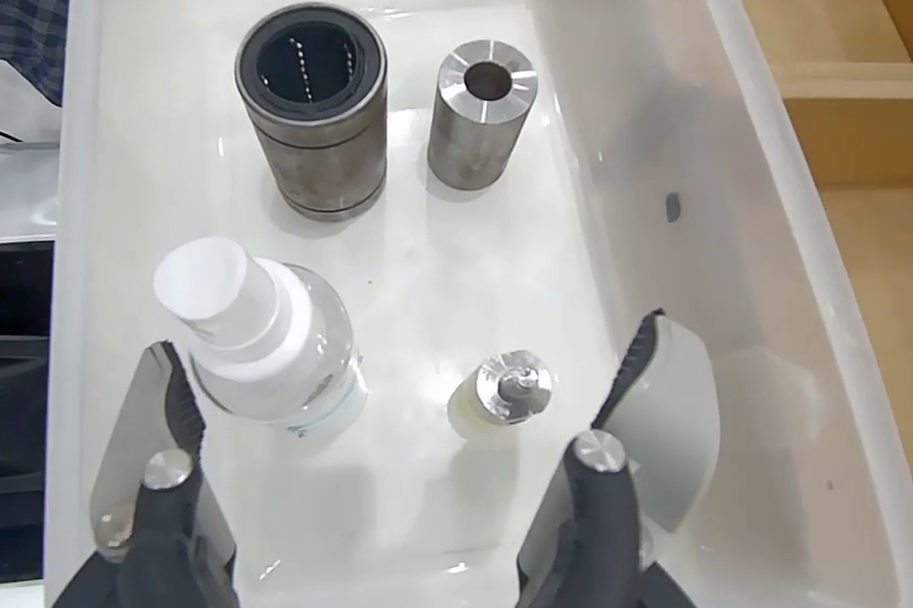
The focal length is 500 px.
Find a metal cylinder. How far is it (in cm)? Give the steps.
Pixel: (310, 67)
Endpoints: (310, 3), (310, 216)
Apparent size = 216 - 3 = 213 px
True size ≈ 8.0 cm
Depth = focal length × true size / apparent size = 500 × 8.0 / 213 = 18.8 cm
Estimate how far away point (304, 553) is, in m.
0.197
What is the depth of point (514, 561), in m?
0.196
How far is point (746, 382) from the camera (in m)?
0.144
